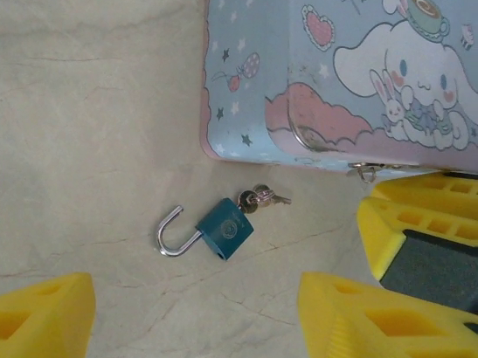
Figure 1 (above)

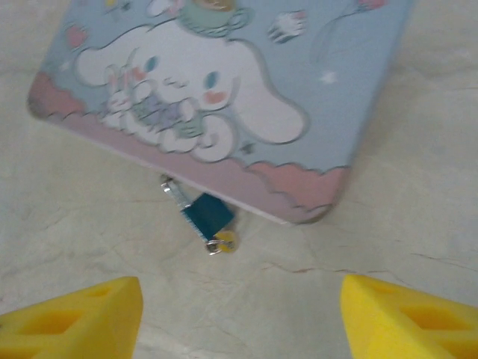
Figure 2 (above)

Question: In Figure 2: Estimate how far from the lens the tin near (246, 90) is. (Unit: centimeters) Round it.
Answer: In camera coordinates, the tin near (246, 90) has a depth of 12 centimetres.

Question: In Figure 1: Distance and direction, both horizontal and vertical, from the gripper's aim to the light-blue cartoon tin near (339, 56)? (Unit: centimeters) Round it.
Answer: In the plane at right angles to the fingers, the tool must move to align with the light-blue cartoon tin near (339, 56) by 6 centimetres right and 5 centimetres up.

